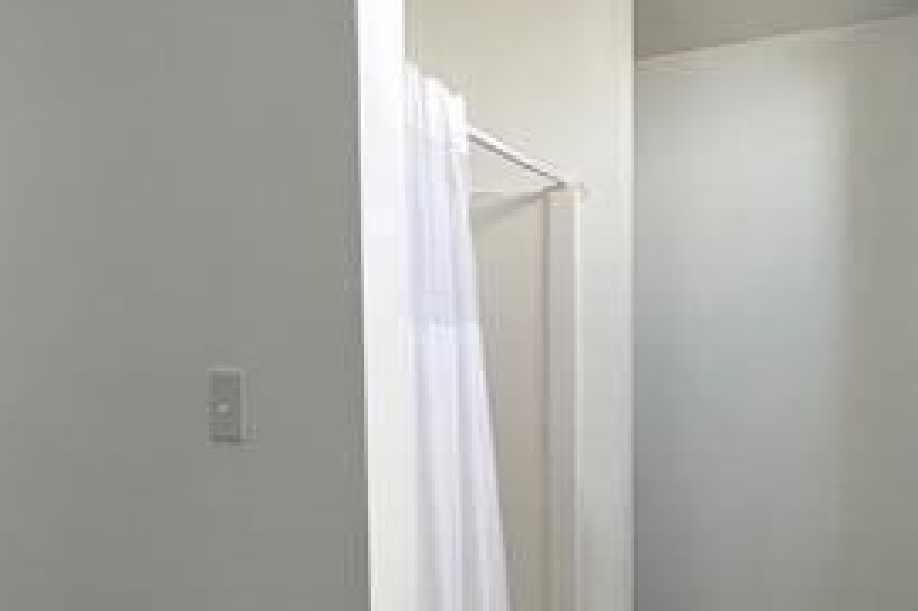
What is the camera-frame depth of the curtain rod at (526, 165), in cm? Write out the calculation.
Opposite edges: (466, 134), (571, 190)
Physical size across the view: about 30.3 cm
Size in the image = sqrt((571 - 466)^2 + (190 - 134)^2) = 119 px
Focal length: about 840 px
Depth = focal length * physical size / size in the image = 840 * 30.3 / 119 = 213.9 cm
